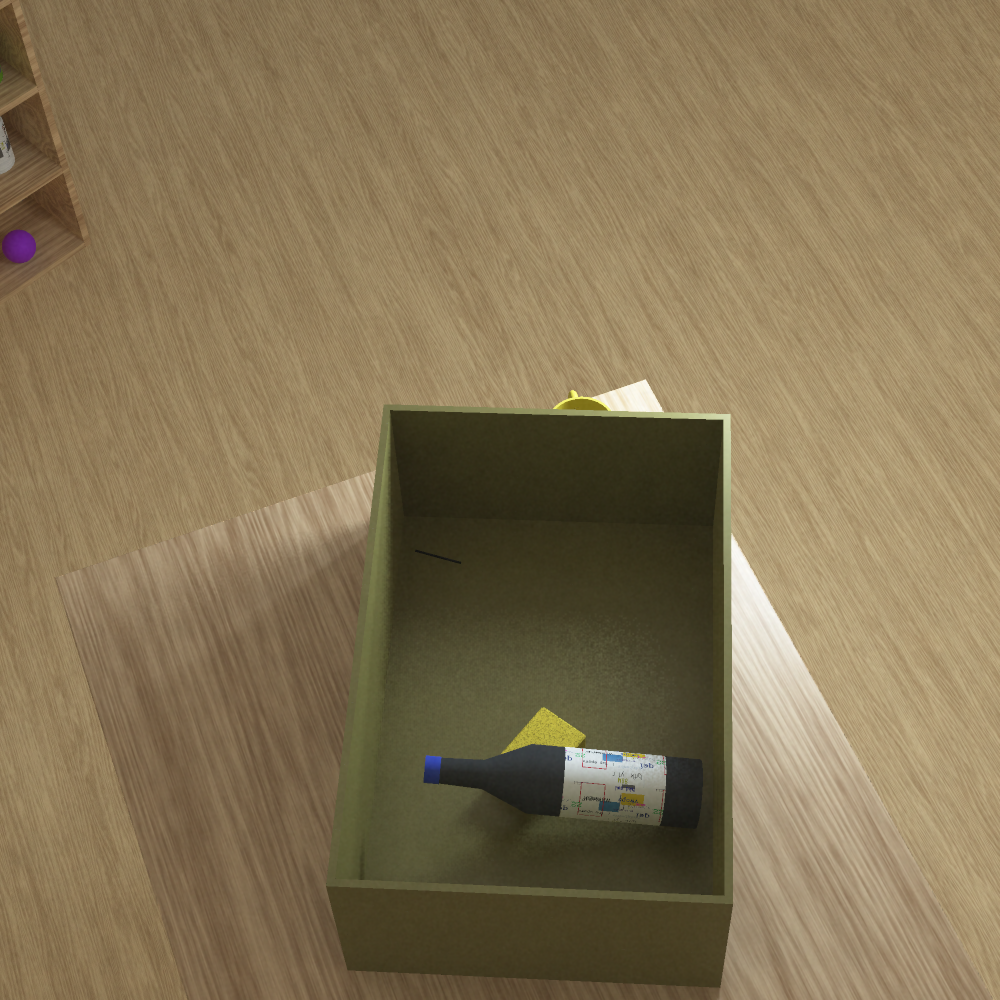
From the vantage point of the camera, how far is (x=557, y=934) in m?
2.03

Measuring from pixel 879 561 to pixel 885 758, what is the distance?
1.283 feet

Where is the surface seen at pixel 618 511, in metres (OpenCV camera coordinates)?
(0.145, 0.014, 2.441)

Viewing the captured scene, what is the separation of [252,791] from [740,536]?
150.5cm

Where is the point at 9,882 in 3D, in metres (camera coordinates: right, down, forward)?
(-0.797, 0.621, 3.233)

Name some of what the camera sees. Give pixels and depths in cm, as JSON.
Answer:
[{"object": "bottle", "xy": [583, 783], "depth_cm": 214.5}]

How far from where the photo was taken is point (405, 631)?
7.816 feet

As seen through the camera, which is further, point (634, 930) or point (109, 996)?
point (109, 996)

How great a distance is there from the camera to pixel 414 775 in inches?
89.46

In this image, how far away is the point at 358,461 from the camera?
3693 mm

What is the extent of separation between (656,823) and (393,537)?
0.47 m

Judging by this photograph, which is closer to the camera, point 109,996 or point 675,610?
point 675,610

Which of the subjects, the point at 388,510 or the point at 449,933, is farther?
the point at 388,510

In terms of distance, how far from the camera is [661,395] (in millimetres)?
3758

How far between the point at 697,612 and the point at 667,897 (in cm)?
51.2

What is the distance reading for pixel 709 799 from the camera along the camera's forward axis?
2.24 meters

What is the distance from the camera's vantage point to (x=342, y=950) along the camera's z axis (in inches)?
82.64

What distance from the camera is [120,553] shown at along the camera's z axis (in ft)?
11.79
